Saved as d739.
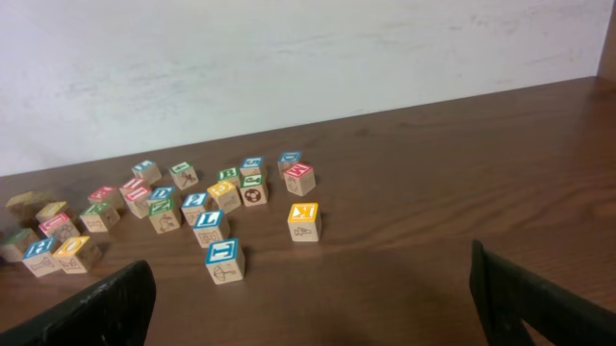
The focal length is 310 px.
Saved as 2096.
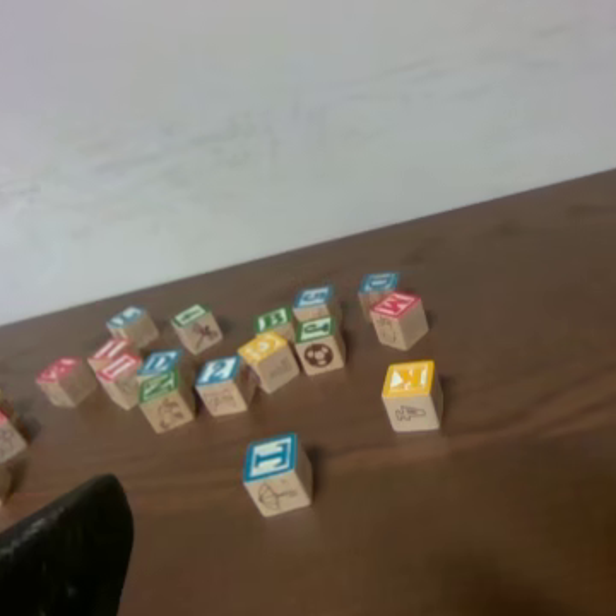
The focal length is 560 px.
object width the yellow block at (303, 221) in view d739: 35 millimeters.
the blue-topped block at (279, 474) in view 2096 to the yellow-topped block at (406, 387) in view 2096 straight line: 88 millimeters.
